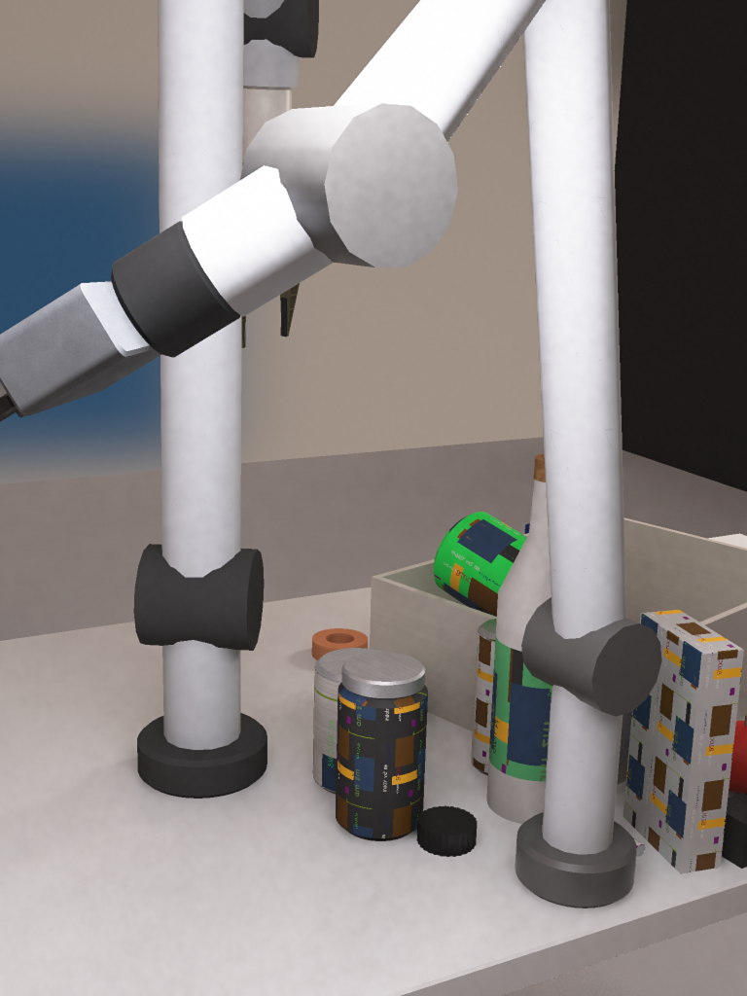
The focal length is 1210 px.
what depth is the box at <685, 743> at About 91.5 centimetres.
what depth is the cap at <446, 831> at About 95.0 centimetres.
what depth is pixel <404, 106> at About 50.6 centimetres.
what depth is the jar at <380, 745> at About 94.0 centimetres.
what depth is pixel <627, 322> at About 634.2 centimetres.
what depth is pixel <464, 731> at About 116.6 centimetres.
